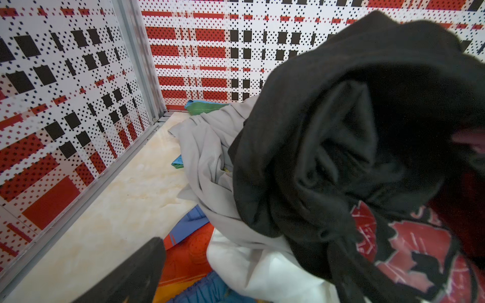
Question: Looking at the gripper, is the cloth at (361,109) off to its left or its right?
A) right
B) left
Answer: A

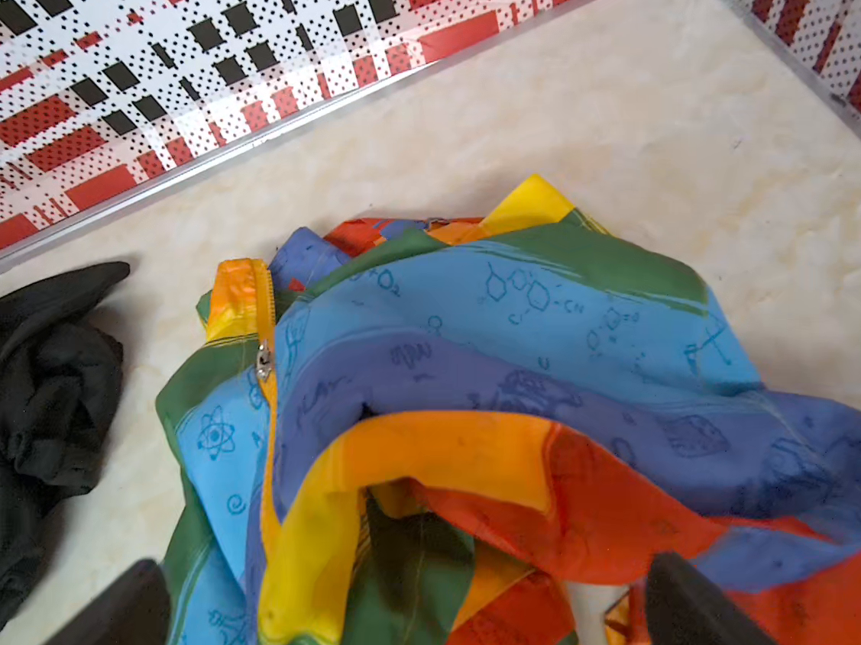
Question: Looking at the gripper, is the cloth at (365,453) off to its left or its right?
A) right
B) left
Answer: B

